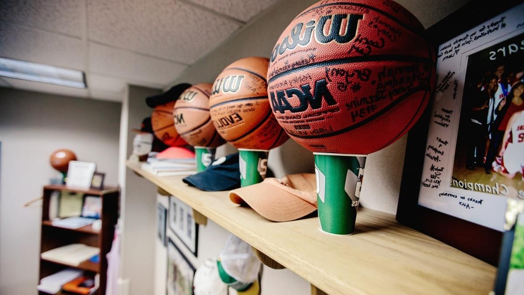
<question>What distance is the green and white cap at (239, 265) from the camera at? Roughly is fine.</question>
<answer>92cm</answer>
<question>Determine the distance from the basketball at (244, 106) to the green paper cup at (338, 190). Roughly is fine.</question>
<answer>31cm</answer>
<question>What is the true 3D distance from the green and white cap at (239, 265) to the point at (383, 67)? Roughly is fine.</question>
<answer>77cm</answer>
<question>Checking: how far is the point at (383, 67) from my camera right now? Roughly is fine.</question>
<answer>40cm</answer>
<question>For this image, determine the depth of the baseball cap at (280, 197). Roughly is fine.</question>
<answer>57cm</answer>
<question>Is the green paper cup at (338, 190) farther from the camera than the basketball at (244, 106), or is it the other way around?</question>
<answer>the basketball</answer>
